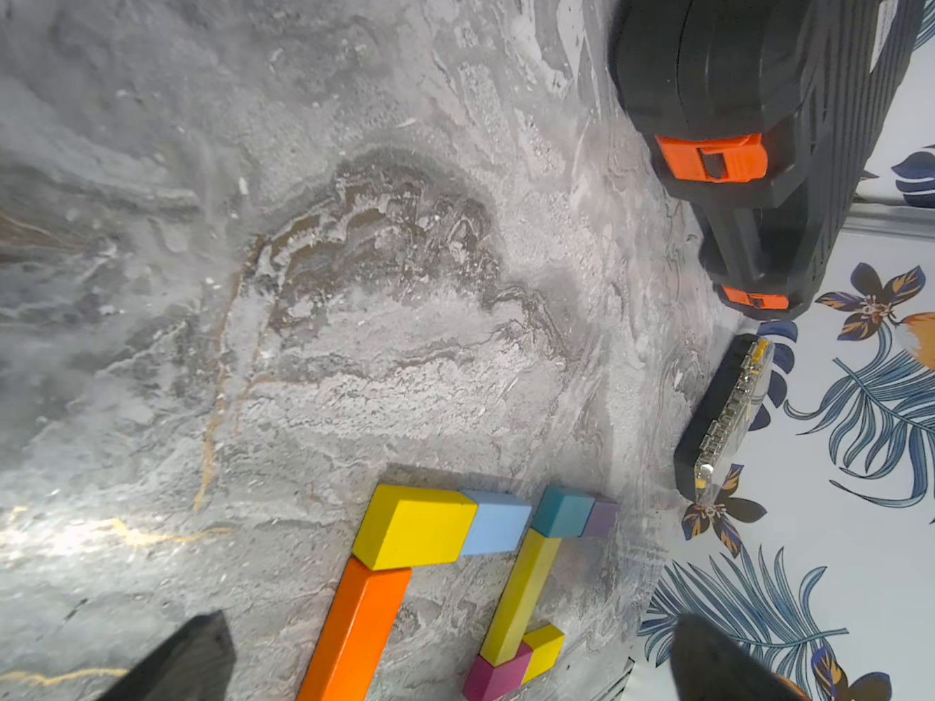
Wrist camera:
How far to the left or right of where the gripper is pointing is the teal block?
Roughly 7.7 centimetres right.
The teal block: how far in front of the fingers, along the direction the hand points?
The teal block: 18.5 centimetres.
